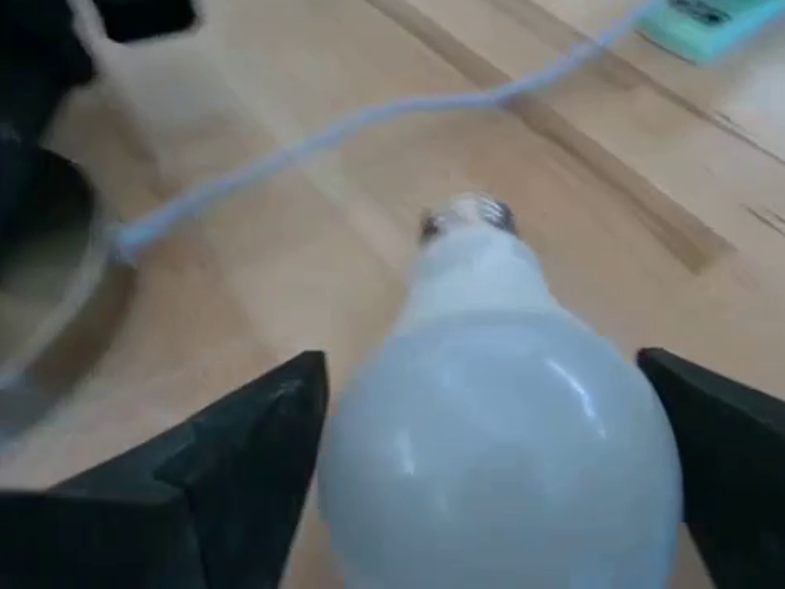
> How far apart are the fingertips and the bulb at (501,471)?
From the fingertips, the distance to the bulb at (501,471) comes to 3.9 centimetres.
